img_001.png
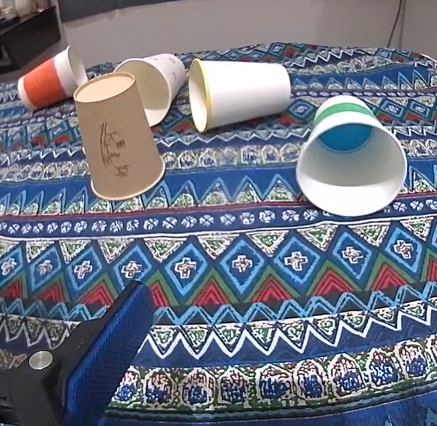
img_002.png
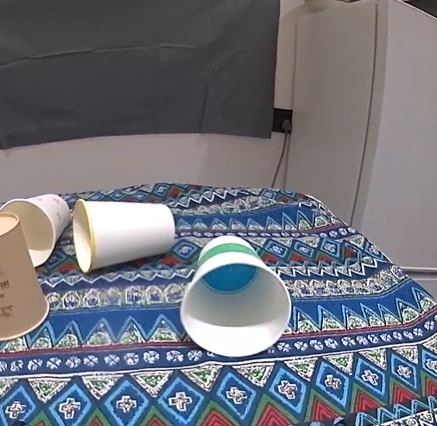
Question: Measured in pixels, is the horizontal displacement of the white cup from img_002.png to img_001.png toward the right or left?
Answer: Right.

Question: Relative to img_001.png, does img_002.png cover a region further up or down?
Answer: Up.

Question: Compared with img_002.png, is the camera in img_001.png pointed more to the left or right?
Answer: Left.

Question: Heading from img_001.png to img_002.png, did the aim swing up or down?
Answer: Up.

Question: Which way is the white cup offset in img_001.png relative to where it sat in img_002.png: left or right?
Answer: Right.

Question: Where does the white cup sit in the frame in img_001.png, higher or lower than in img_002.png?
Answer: Higher.

